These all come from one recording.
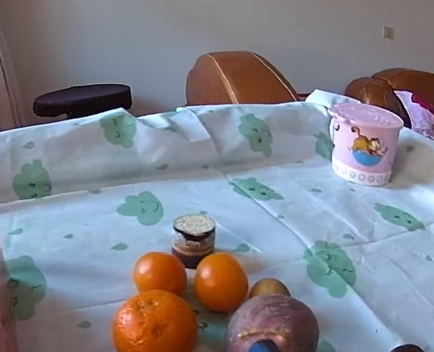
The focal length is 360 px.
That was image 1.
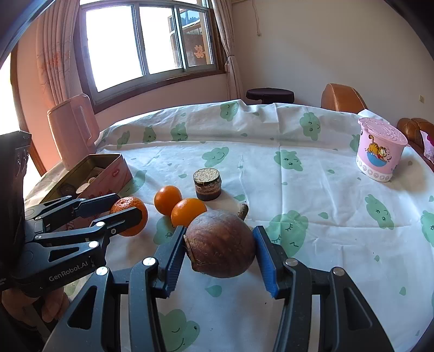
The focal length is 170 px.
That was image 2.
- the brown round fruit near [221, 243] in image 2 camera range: 8.9 cm.
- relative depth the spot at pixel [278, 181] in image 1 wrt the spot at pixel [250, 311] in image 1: 25.8 cm.
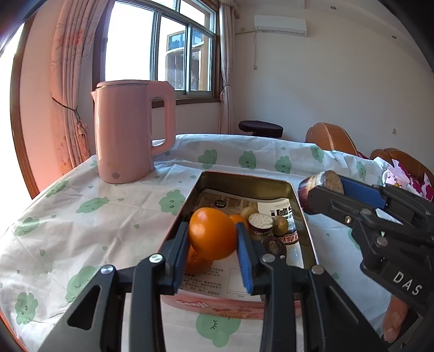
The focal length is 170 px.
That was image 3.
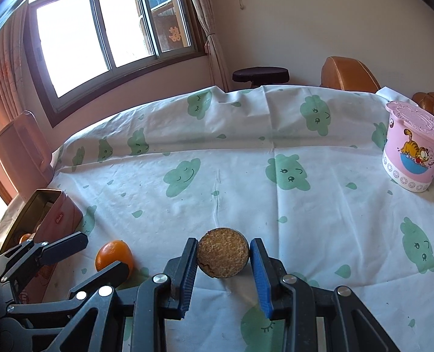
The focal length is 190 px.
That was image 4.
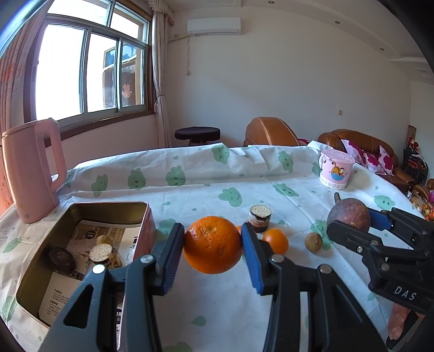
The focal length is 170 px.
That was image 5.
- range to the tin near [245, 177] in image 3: 26.4 cm.
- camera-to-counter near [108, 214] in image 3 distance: 22.2 cm.
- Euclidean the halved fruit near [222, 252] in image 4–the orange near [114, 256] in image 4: 8.8 cm.
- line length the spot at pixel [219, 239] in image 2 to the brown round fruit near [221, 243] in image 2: 0.3 cm.
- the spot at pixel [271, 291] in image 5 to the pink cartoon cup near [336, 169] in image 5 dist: 39.1 cm.
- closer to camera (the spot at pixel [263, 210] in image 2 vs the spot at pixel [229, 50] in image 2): The spot at pixel [263, 210] in image 2.
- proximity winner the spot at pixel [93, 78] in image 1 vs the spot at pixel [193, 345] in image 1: The spot at pixel [193, 345] in image 1.
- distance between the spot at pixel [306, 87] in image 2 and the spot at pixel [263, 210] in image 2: 232.9 cm.
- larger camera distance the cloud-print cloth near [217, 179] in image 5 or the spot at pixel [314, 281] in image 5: The cloud-print cloth near [217, 179] in image 5.
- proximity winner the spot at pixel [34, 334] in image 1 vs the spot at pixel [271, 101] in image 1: The spot at pixel [34, 334] in image 1.
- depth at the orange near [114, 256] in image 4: 12.1 cm.
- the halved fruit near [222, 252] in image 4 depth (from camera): 10.4 cm.
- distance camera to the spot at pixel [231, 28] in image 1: 240.8 cm.
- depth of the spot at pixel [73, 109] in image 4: 88.4 cm.
